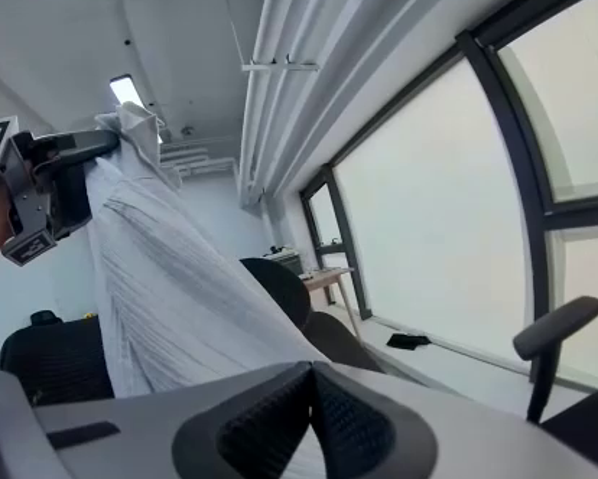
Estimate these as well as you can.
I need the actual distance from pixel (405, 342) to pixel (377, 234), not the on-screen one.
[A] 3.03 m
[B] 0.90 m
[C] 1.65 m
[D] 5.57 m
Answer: [B]
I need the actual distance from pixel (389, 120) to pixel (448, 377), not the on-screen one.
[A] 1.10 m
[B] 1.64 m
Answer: [B]
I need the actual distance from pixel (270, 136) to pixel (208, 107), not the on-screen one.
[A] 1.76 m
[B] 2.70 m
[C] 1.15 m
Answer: [A]
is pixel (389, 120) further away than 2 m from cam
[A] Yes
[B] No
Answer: [B]
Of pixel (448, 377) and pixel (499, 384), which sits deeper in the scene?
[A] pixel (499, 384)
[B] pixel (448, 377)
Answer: [B]
